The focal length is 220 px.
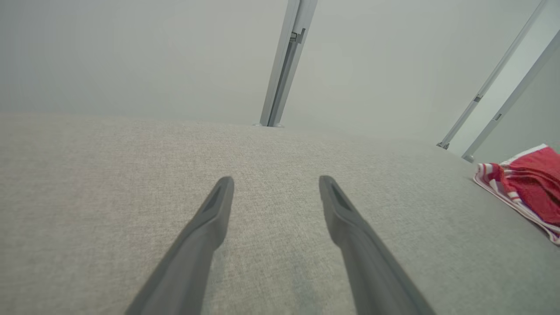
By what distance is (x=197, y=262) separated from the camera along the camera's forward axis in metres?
0.066

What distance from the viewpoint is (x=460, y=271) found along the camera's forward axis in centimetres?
15.5

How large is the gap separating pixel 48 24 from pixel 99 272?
18.38 inches

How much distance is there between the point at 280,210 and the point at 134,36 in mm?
443

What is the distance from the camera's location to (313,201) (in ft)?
0.583

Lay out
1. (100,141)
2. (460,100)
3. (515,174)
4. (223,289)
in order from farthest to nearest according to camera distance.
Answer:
(460,100) → (515,174) → (100,141) → (223,289)

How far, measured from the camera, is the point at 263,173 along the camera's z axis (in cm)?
19.7

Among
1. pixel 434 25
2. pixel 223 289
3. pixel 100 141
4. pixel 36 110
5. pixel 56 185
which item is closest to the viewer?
pixel 223 289

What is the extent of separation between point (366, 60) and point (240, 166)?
609 millimetres

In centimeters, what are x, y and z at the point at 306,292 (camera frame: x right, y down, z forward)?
(1.5, 7.6, 11.4)

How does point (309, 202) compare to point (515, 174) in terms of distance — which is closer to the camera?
point (309, 202)

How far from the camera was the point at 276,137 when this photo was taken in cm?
28.1

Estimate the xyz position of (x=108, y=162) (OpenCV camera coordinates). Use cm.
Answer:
(-12.9, 0.9, 16.2)

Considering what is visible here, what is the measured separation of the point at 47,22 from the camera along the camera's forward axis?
33.2 centimetres

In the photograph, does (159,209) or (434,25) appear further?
(434,25)

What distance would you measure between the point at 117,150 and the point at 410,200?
0.279 meters

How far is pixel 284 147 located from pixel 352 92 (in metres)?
0.523

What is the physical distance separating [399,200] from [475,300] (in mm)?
94

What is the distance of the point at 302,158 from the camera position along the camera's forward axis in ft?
0.798

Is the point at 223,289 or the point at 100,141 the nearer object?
the point at 223,289

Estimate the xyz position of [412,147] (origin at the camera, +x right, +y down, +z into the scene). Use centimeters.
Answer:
(26.1, -0.7, 41.7)

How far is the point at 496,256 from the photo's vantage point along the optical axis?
7.19 inches

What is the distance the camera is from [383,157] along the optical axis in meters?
0.313
